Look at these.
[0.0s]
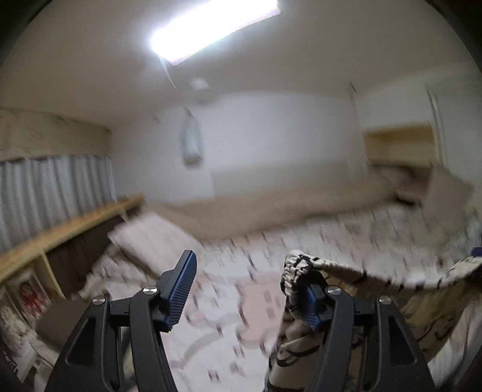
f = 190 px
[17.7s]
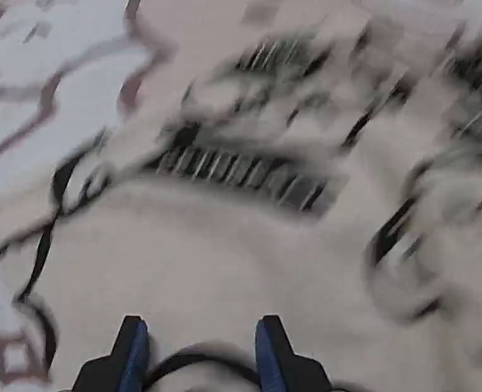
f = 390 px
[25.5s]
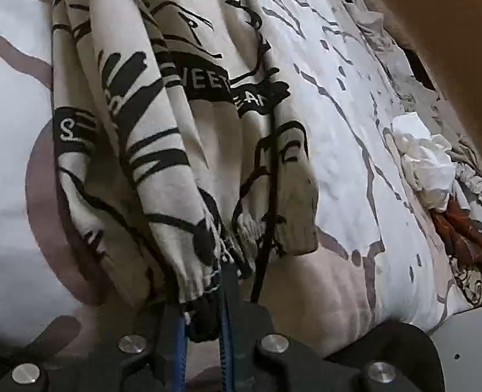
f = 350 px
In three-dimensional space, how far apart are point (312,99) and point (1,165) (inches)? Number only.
12.2
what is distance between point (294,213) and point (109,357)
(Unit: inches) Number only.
4.8
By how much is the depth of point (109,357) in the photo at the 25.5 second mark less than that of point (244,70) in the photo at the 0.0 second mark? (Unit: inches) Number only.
31.0
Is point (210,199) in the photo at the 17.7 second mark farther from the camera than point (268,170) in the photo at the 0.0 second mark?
No
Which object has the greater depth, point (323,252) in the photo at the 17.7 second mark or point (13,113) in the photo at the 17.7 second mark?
point (13,113) in the photo at the 17.7 second mark
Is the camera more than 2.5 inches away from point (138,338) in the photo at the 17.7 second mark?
Yes
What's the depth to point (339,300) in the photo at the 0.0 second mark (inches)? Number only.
2.6
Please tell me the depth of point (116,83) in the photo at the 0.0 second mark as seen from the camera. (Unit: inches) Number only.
25.1
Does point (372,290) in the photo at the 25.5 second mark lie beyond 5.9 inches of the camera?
Yes
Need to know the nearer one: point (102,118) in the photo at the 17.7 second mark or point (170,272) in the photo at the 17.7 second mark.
point (170,272) in the photo at the 17.7 second mark
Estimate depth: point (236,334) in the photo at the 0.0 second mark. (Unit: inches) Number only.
17.0
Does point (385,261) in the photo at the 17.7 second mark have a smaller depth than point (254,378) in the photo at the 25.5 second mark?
No
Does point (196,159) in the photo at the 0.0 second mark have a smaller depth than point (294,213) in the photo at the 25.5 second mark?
No
